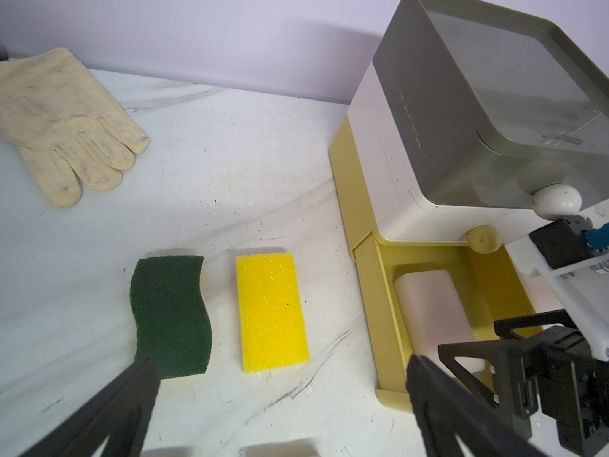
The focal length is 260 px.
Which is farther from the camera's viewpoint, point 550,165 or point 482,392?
point 482,392

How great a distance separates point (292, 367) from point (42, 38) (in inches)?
22.55

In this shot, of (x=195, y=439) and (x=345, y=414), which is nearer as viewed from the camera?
(x=195, y=439)

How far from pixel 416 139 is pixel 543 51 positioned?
0.190 m

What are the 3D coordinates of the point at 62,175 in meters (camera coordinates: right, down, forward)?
(-0.288, -0.059, 0.283)

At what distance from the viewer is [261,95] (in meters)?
0.454

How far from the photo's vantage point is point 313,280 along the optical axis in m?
0.330

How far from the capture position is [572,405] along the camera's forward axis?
18.7 centimetres

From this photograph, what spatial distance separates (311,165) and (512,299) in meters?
0.319

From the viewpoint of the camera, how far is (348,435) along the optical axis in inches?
10.57

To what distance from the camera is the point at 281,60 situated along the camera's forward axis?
0.449 meters

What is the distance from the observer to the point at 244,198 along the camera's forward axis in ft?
1.154

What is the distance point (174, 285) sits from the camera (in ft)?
0.848

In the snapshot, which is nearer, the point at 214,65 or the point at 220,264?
the point at 220,264

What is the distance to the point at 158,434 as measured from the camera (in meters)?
0.223

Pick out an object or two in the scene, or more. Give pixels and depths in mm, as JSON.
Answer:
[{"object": "cream glove", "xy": [53, 118], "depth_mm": 309}, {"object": "sponge", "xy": [428, 308], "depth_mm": 323}]

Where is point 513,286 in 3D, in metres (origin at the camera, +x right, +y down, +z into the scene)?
(0.266, 0.070, 0.352)

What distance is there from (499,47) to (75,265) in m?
0.485
